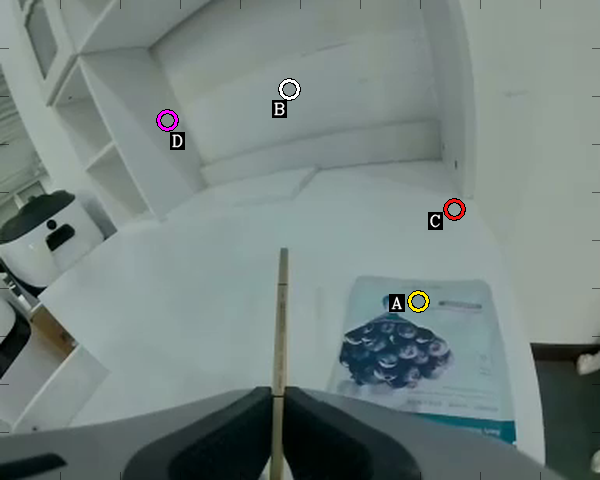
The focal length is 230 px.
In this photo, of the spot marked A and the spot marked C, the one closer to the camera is the spot marked A.
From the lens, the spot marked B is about 0.531m away.
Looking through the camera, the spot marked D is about 0.620m away.
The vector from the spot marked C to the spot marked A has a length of 0.187m.
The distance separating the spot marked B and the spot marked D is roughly 0.378m.
